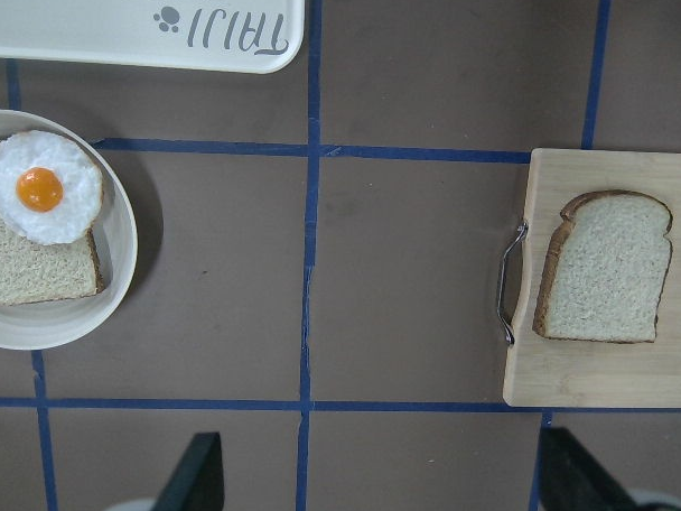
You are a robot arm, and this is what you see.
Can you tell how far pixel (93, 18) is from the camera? 40.7 centimetres
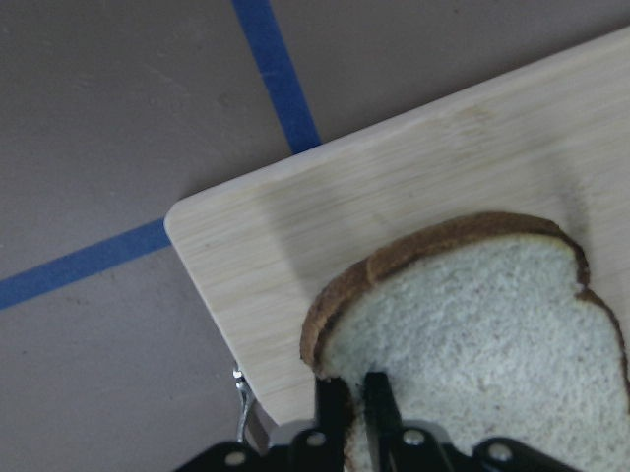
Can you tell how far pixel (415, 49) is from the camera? 13.7 centimetres
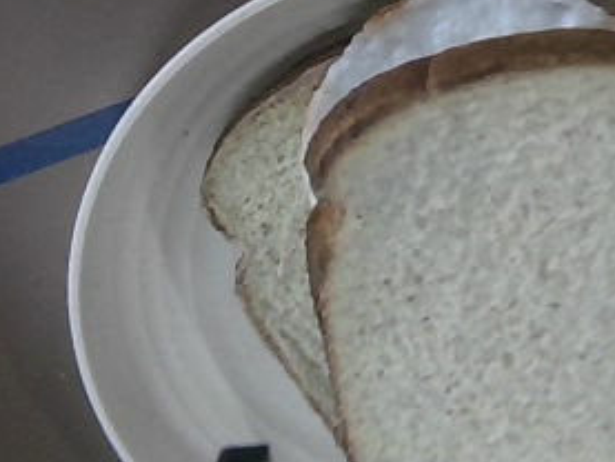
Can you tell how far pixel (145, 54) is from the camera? 27.5 centimetres
